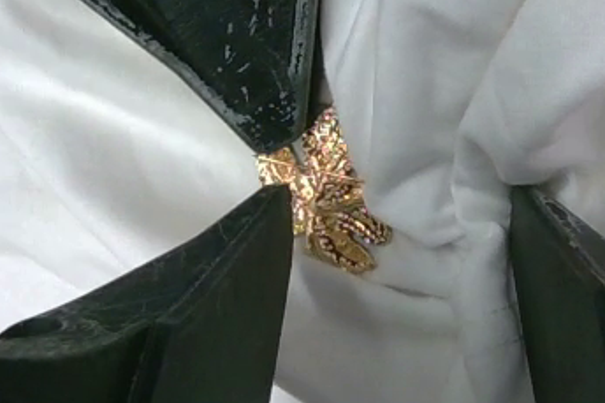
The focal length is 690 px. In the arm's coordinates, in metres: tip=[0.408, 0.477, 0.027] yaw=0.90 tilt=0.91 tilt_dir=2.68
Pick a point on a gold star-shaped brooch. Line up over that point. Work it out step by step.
Gold star-shaped brooch: at (326, 197)
Spot straight below the gripper: (399, 199)
Error right in the image ~ -0.016 m
Error up in the image ~ 0.000 m
Image right, in the arm's axes = (cos(yaw), sin(yaw)) = (cos(0.90), sin(0.90)) = (0.622, 0.783)
Image up, in the arm's axes = (-sin(yaw), cos(yaw)) = (-0.783, 0.622)
Move = error right * image right + error up * image up = -0.016 * (0.622, 0.783) + 0.000 * (-0.783, 0.622) = (-0.010, -0.013) m
Target = tip + move = (0.408, 0.477) + (-0.010, -0.013) = (0.398, 0.464) m
Length of the move = sqrt((-0.010)**2 + (-0.013)**2) = 0.016 m
Lined up already (within 0.02 m)? 0.016 < 0.02, so yes
